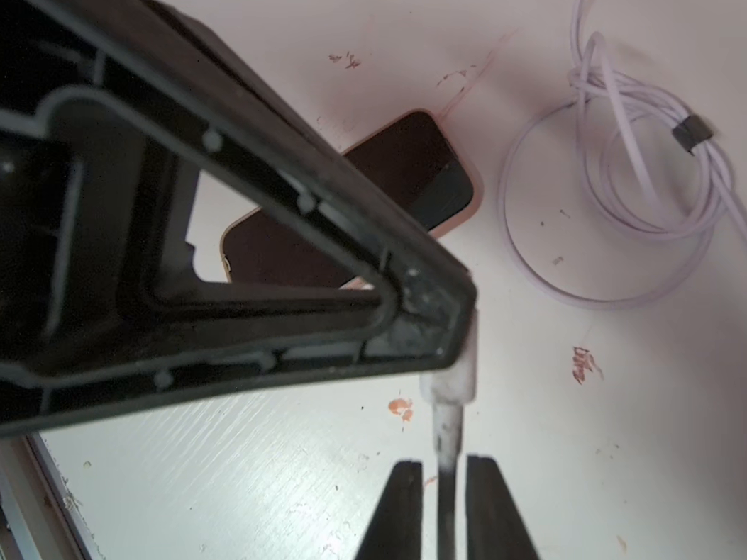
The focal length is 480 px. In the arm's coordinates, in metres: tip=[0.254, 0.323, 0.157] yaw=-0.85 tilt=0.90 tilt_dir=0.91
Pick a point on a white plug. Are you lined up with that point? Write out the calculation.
White plug: at (455, 378)
Going straight down, the gripper lands at: (508, 463)
Offset right in the picture ≈ 0.005 m (as if seen from straight overhead; perspective puts the point's pixel left of the landing spot)
Offset up in the picture ≈ 0.018 m
Picture right, in the arm's axes = (cos(yaw), sin(yaw)) = (cos(-0.85), sin(-0.85)) = (0.660, -0.751)
Picture up, in the arm's axes = (-sin(yaw), cos(yaw)) = (0.751, 0.660)
Move = offset right × picture right + offset up × picture up = 0.005 × (0.660, -0.751) + 0.018 × (0.751, 0.660) = (0.017, 0.008) m
Goal = tip + move = (0.254, 0.323) + (0.017, 0.008) = (0.271, 0.331) m
Length of the move = √(0.017² + 0.008²) = 0.019 m
Lined up (within 0.02 m)? 0.019 < 0.02, so yes
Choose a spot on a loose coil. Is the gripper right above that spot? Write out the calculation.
Loose coil: at (596, 300)
Going straight down, the gripper lands at: (508, 463)
Offset right in the picture ≈ 0.048 m
Offset up in the picture ≈ 0.070 m
Picture right, in the arm's axes = (cos(yaw), sin(yaw)) = (cos(-0.85), sin(-0.85)) = (0.660, -0.751)
Picture up, in the arm's axes = (-sin(yaw), cos(yaw)) = (0.751, 0.660)
Move = offset right × picture right + offset up × picture up = 0.048 × (0.660, -0.751) + 0.070 × (0.751, 0.660) = (0.084, 0.010) m
Goal = tip + move = (0.254, 0.323) + (0.084, 0.010) = (0.338, 0.333) m
Length of the move = √(0.084² + 0.010²) = 0.085 m
Lined up (within 0.02 m)? 0.085 ≥ 0.02, so no
